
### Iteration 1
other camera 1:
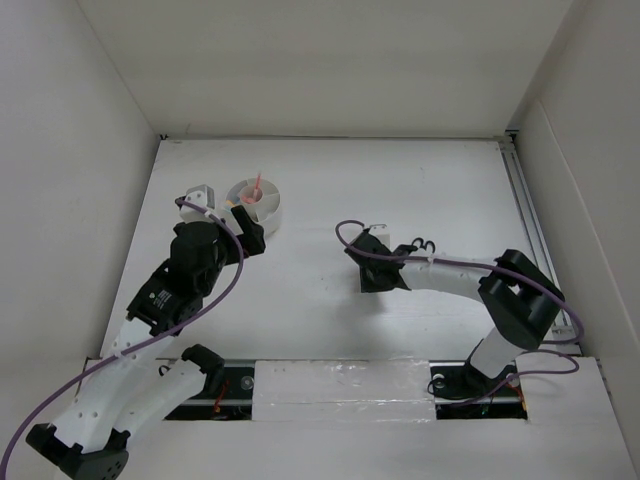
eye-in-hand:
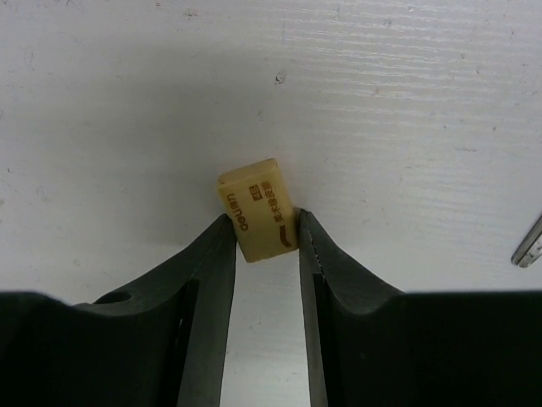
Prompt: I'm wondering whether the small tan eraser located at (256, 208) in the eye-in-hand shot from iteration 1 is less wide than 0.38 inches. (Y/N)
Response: N


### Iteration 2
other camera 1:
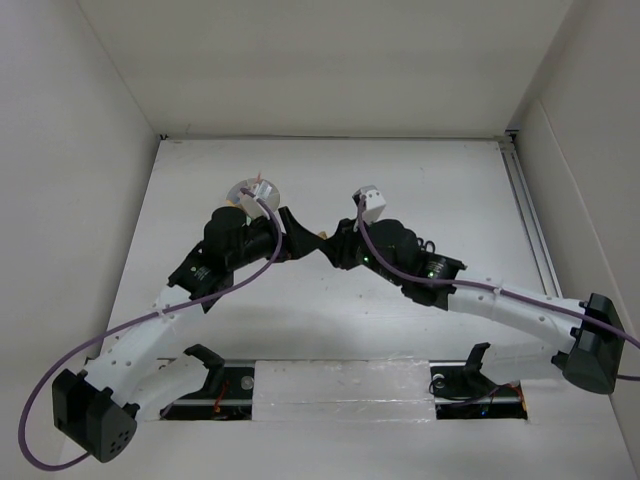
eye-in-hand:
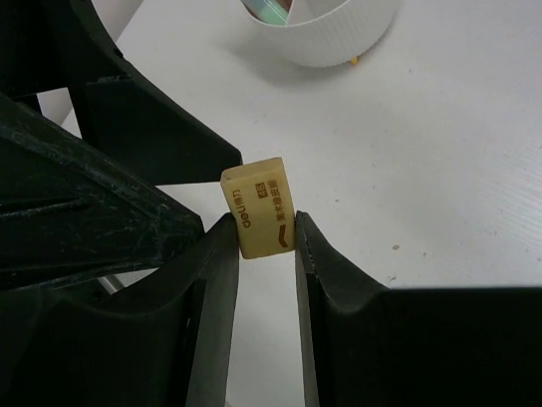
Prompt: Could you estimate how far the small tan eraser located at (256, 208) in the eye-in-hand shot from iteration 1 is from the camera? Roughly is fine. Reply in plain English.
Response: From where the picture was taken, the small tan eraser located at (256, 208) in the eye-in-hand shot from iteration 1 is about 5 inches away.

